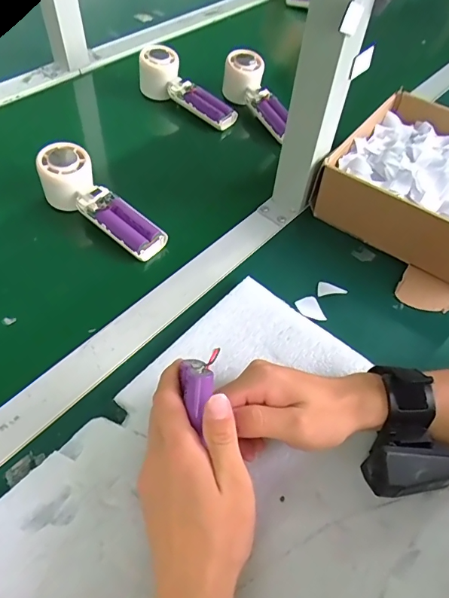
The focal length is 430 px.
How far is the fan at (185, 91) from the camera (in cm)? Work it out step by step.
Opposite edges: (142, 48), (225, 130)
Real size ~ 16.9 cm
Size in pixels = sqrt((225 - 142)**2 + (130 - 48)**2) = 117 px
Distance from the camera = focal length * real size / size in pixels = 430 * 16.9 / 117 = 62.1 cm
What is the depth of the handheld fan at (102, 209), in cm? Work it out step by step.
Opposite edges: (41, 149), (149, 260)
Real size ~ 17.2 cm
Size in pixels = sqrt((149 - 41)**2 + (260 - 149)**2) = 155 px
Distance from the camera = focal length * real size / size in pixels = 430 * 17.2 / 155 = 47.7 cm
